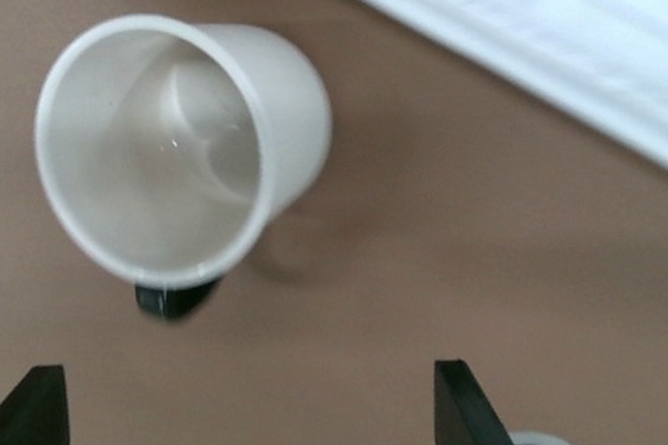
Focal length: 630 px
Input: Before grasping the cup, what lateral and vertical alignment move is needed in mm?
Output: 41 left / 50 up
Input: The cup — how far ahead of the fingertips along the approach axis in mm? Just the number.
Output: 137
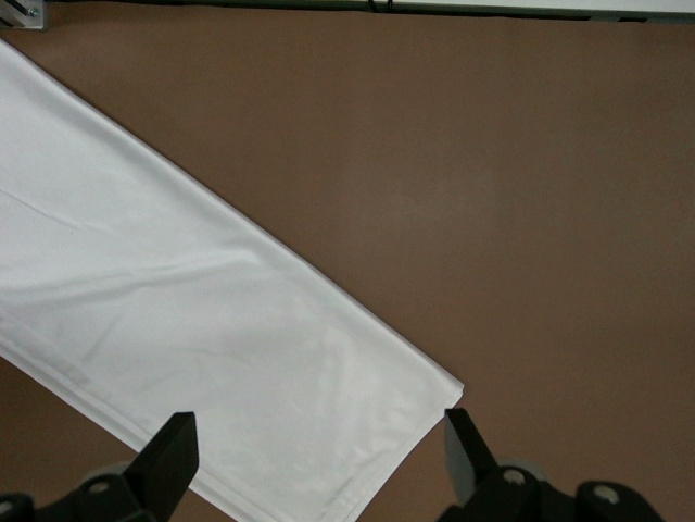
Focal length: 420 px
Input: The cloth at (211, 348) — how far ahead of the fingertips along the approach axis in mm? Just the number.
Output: 319
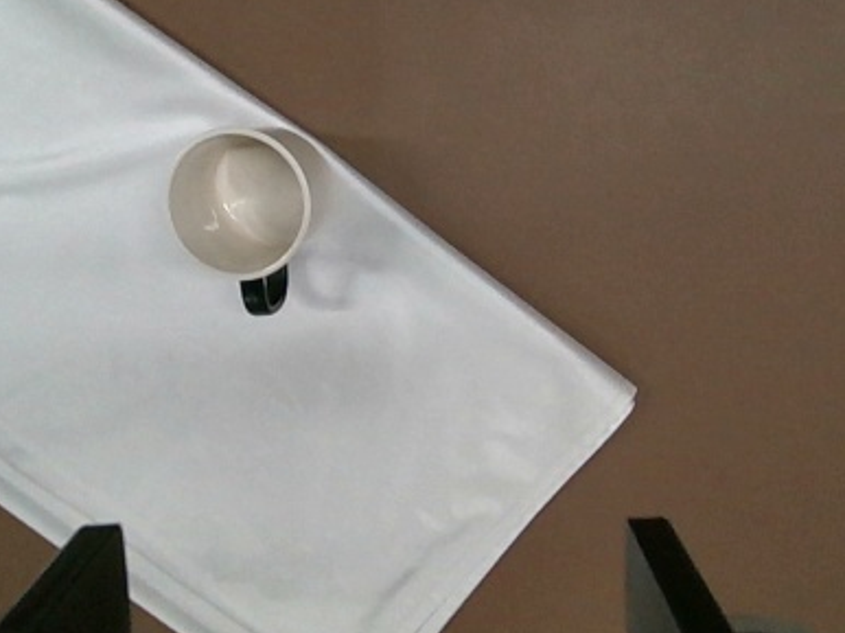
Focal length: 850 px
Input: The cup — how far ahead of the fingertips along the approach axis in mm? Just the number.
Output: 363
